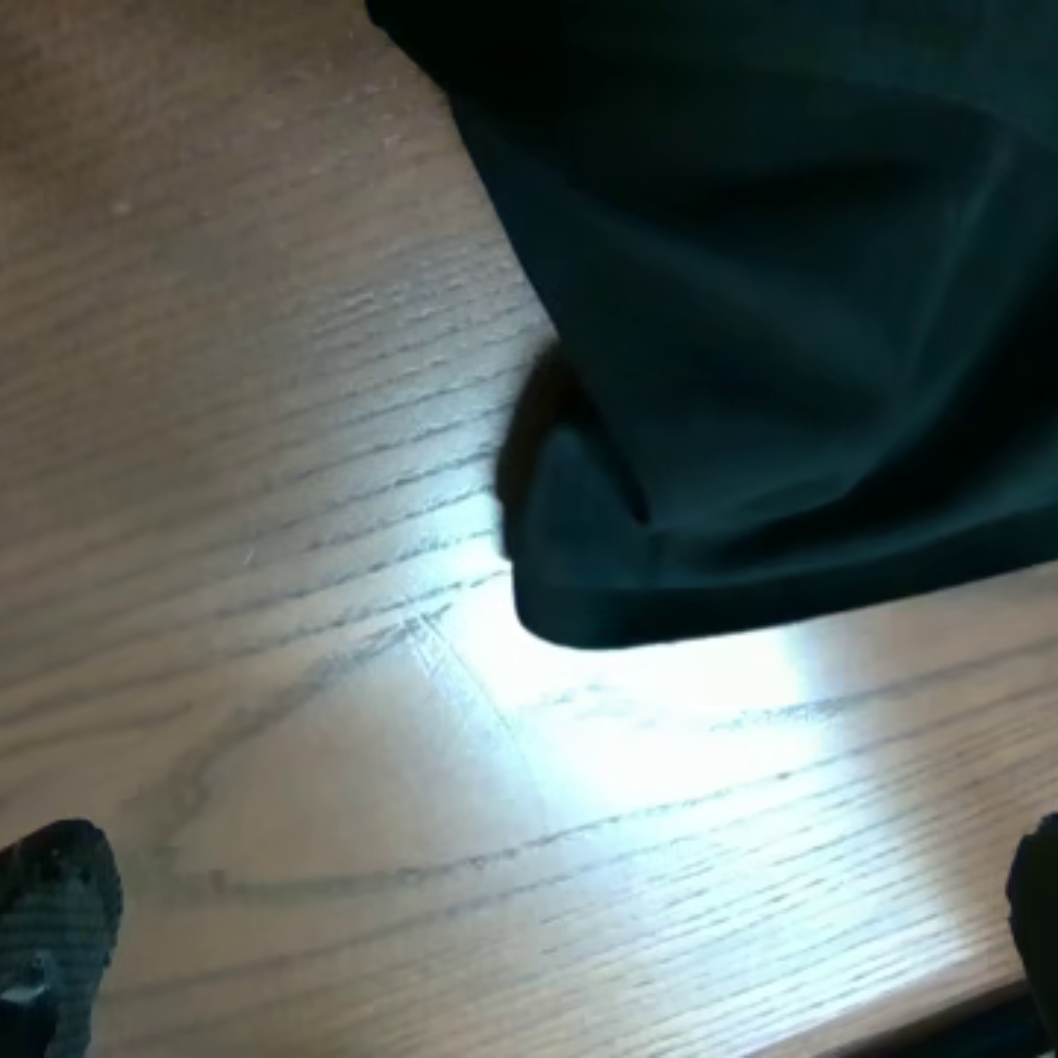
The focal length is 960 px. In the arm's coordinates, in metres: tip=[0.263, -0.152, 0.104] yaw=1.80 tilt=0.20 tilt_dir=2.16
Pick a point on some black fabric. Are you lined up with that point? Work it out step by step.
Black fabric: pixel (891, 218)
Going straight down, the gripper lands at: (463, 486)
Offset right in the picture ≈ 0.078 m
Offset up in the picture ≈ 0.055 m
Picture right, in the arm's axes = (cos(yaw), sin(yaw)) = (cos(1.80), sin(1.80)) = (-0.227, 0.974)
Picture up, in the arm's axes = (-sin(yaw), cos(yaw)) = (-0.974, -0.227)
Move = offset right × picture right + offset up × picture up = 0.078 × (-0.227, 0.974) + 0.055 × (-0.974, -0.227) = (-0.071, 0.063) m
Goal = tip + move = (0.263, -0.152) + (-0.071, 0.063) = (0.192, -0.089) m
Length of the move = √((-0.071)² + 0.063²) = 0.095 m
Lined up (within 0.02 m)? 0.095 ≥ 0.02, so no
